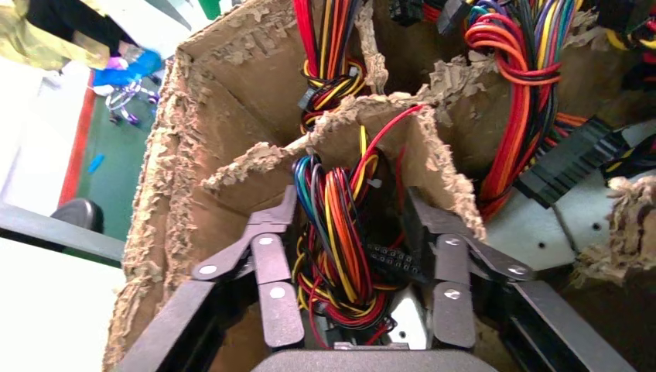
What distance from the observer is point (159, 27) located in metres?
1.612

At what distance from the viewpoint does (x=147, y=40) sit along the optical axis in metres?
1.651

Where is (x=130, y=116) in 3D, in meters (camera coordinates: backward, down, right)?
(-2.339, -0.510, -1.396)

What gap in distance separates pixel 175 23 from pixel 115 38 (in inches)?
17.42

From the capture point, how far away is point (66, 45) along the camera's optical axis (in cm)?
175.5

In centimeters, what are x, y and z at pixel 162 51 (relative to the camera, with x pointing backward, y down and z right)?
(-171.0, -70.5, -85.5)

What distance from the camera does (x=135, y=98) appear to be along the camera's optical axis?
2484 millimetres

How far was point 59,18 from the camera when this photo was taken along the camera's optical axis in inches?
67.50

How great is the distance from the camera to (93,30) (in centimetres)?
180.6

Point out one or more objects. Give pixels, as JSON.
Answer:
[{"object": "torn cardboard box", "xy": [177, 177]}, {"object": "power supply", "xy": [408, 320]}]

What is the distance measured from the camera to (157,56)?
1722mm

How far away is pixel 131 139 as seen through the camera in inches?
91.67
